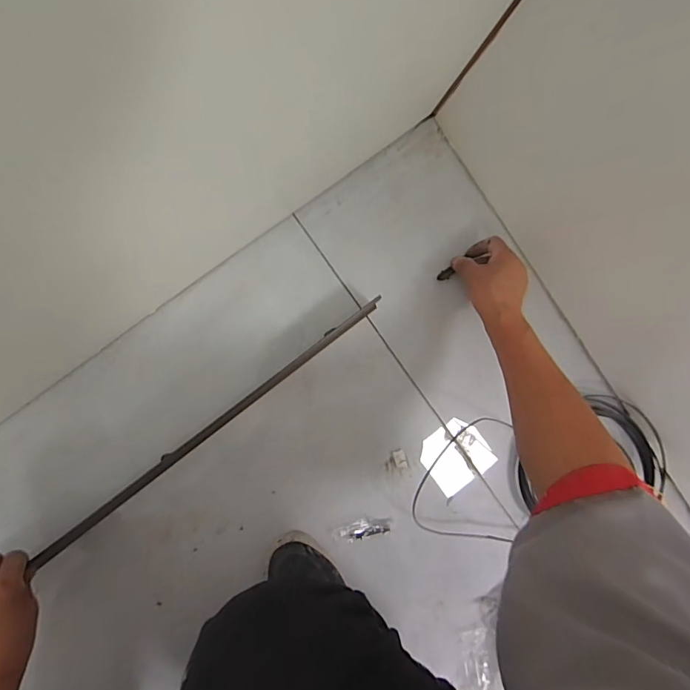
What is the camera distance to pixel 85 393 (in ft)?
1.790

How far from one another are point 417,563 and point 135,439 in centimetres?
44.2

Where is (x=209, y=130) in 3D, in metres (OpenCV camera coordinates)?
(-0.157, -0.247, 0.493)

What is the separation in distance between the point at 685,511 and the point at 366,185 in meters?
0.747

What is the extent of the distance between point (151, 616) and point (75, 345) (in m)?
0.372

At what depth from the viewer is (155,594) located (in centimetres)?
56.6

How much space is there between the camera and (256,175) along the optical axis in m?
0.534

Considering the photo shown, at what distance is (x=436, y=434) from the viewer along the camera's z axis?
2.003 ft

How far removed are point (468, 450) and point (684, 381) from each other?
29.3 cm

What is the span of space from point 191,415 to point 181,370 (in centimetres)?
6.3

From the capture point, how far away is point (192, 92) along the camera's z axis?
46.8cm

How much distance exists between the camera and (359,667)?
270mm

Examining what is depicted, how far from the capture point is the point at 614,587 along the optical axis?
0.813 feet

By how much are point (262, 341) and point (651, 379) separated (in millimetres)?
549

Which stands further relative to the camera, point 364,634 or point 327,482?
point 327,482

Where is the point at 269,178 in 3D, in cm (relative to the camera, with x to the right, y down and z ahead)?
(-9.6, -21.2, 54.2)

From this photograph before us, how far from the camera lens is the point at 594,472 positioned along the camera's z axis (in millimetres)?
338

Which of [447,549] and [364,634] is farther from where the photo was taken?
[447,549]

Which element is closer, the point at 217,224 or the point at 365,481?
the point at 217,224

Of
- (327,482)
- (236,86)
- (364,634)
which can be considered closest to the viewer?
(364,634)

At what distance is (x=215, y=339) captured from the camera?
21.99 inches

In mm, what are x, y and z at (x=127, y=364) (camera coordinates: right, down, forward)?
(-284, 26, 551)

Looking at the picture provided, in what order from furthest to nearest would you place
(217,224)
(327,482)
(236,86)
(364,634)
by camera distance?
(327,482) > (217,224) > (236,86) > (364,634)
